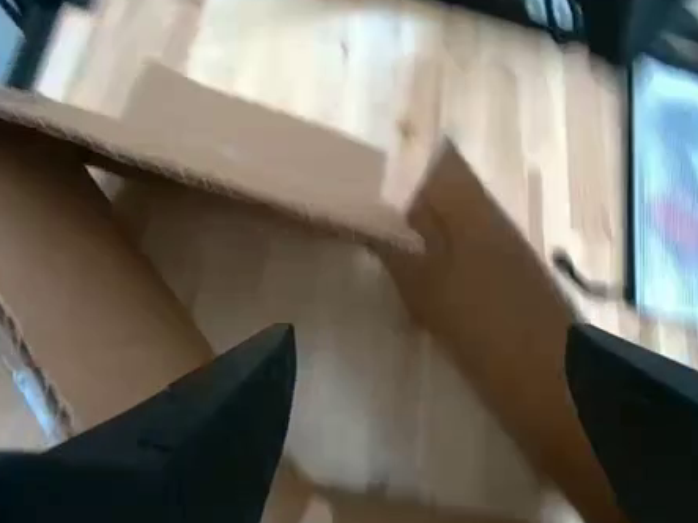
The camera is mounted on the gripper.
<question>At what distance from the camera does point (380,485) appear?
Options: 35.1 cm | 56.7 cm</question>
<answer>35.1 cm</answer>
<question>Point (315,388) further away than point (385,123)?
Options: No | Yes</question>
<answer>No</answer>
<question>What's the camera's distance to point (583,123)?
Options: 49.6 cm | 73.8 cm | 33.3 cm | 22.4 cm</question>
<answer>49.6 cm</answer>
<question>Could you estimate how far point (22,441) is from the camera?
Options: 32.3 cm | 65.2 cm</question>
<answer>32.3 cm</answer>
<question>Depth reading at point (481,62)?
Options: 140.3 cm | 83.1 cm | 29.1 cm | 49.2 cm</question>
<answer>49.2 cm</answer>
